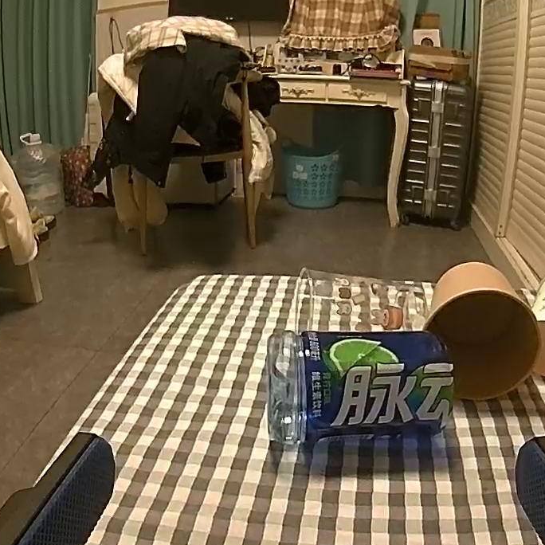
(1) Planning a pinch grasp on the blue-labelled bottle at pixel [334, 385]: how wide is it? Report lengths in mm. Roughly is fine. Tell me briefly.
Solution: Just about 60 mm.
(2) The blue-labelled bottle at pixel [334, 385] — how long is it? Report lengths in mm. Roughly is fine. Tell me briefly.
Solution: Best guess, 109 mm.
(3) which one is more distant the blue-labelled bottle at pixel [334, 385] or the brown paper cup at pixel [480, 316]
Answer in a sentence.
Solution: I think the brown paper cup.
